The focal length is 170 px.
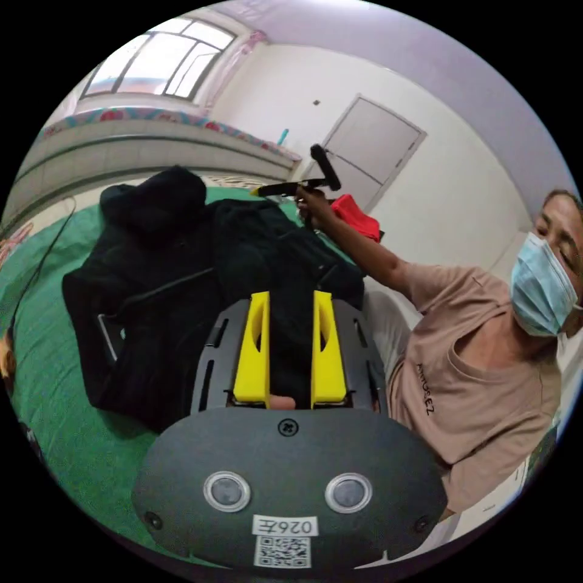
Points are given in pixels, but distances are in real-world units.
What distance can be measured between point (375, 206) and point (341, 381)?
103.49 inches

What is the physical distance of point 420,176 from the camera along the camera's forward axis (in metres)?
1.59

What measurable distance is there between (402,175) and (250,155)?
1958mm

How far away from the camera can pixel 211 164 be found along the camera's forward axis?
44.99 inches

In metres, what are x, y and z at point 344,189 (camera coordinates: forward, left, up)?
(2.110, -0.731, 1.523)

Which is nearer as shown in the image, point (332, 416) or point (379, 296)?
point (332, 416)

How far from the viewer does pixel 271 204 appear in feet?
2.21

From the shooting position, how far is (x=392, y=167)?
1707mm

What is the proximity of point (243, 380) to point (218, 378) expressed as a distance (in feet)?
0.04

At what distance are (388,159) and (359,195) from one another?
0.70 meters

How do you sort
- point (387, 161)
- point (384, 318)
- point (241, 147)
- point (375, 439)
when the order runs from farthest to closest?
point (387, 161) → point (241, 147) → point (384, 318) → point (375, 439)

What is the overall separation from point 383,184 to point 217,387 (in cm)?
271.6

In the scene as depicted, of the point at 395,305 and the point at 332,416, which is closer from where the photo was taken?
the point at 332,416

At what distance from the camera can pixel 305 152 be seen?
2049 mm

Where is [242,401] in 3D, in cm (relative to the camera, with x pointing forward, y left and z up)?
(6.1, 2.1, -4.4)

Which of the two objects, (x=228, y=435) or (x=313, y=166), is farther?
(x=313, y=166)

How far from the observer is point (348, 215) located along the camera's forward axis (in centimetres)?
78.0

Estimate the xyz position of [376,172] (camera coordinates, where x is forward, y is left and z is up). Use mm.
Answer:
(1827, -1146, 1699)

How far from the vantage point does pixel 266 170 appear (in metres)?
1.84

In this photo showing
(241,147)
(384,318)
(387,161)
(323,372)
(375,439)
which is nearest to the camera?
(375,439)

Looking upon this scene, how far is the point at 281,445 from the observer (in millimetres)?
40

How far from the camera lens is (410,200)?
1.81 metres

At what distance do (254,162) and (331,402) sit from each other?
86.93 inches
